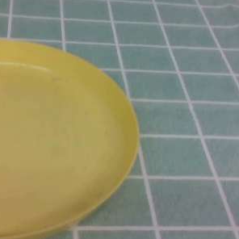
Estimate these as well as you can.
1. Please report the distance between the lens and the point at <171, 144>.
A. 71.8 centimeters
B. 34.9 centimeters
B
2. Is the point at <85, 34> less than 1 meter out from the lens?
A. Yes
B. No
A
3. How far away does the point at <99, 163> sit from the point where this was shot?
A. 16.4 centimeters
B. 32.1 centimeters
B
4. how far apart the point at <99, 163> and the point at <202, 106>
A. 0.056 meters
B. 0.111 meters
B
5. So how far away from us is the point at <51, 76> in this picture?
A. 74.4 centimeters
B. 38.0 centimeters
B
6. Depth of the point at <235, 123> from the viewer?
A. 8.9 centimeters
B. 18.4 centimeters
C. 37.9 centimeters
C
